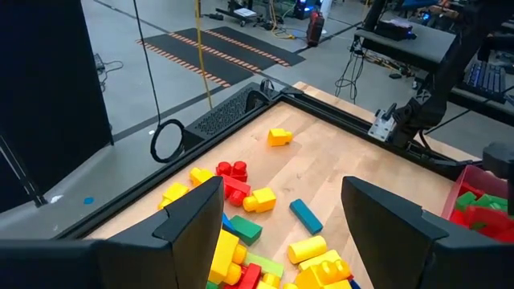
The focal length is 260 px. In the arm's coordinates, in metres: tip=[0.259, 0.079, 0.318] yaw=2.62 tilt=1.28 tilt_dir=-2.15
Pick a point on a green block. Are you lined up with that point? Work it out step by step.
Green block: at (249, 229)
Where the gripper would land if it went straight down: below the image
Gap right in the image ≈ 0.024 m
Gap up in the image ≈ 0.193 m
Image right, in the arm's axes = (cos(yaw), sin(yaw)) = (cos(2.62), sin(2.62)) = (-0.867, 0.498)
Image up, in the arm's axes = (-sin(yaw), cos(yaw)) = (-0.498, -0.867)
Move = gap right × image right + gap up × image up = 0.024 × (-0.867, 0.498) + 0.193 × (-0.498, -0.867) = (-0.117, -0.155) m
New position = tip + move = (0.259, 0.079) + (-0.117, -0.155) = (0.142, -0.076) m
Length of the move = √((-0.117)² + (-0.155)²) = 0.194 m
Lined up (within 0.02 m)? 0.194 ≥ 0.02, so no
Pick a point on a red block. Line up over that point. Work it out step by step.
Red block: at (252, 272)
Where the gripper would land if it went straight down: below the image
Gap right in the image ≈ 0.029 m
Gap up in the image ≈ 0.114 m
Image right, in the arm's axes = (cos(yaw), sin(yaw)) = (cos(2.62), sin(2.62)) = (-0.867, 0.498)
Image up, in the arm's axes = (-sin(yaw), cos(yaw)) = (-0.498, -0.867)
Move = gap right × image right + gap up × image up = 0.029 × (-0.867, 0.498) + 0.114 × (-0.498, -0.867) = (-0.082, -0.084) m
New position = tip + move = (0.259, 0.079) + (-0.082, -0.084) = (0.177, -0.005) m
Length of the move = √((-0.082)² + (-0.084)²) = 0.117 m
Lined up before the move (within 0.02 m)? 0.117 ≥ 0.02, so no
